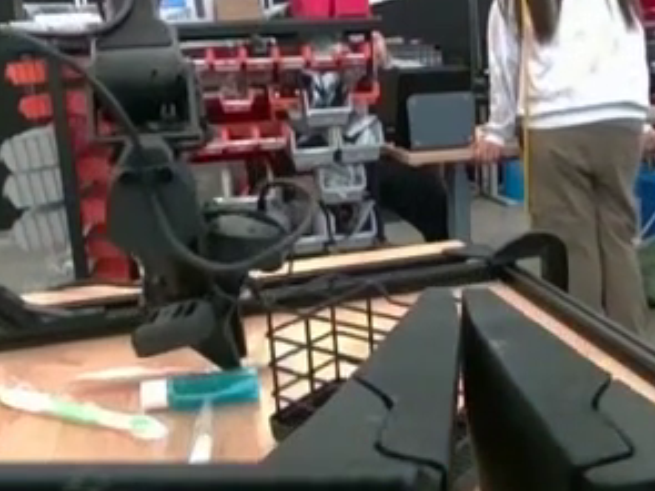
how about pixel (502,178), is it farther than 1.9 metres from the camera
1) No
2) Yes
2)
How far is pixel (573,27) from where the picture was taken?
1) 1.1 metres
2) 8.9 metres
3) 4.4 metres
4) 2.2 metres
4)
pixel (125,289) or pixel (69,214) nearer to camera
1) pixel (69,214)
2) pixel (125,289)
2)
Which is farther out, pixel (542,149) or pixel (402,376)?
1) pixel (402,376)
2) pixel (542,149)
2)
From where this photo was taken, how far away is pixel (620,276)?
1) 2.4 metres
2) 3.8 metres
1)
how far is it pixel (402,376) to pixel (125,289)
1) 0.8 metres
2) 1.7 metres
1)
